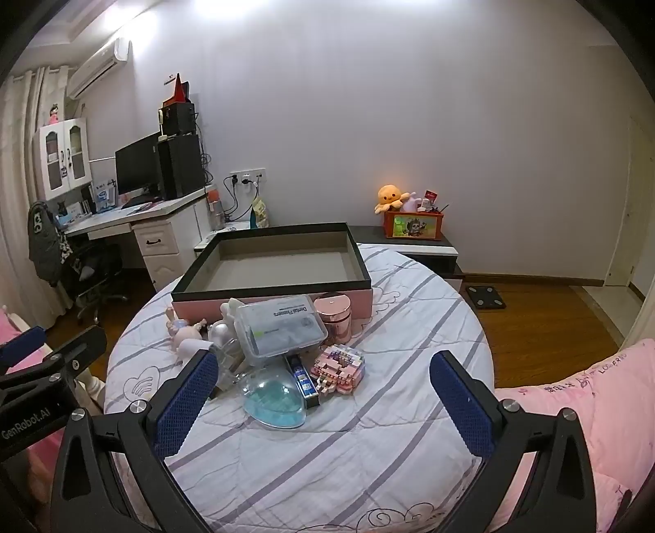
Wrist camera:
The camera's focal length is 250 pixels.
The small pink brick toy at 337,369 or the monitor at 137,171: which one is nearer the camera? Reply in plain English.
The small pink brick toy.

I'm wondering whether the small pink brick toy at 337,369 is less wide than 3.4 cm.
No

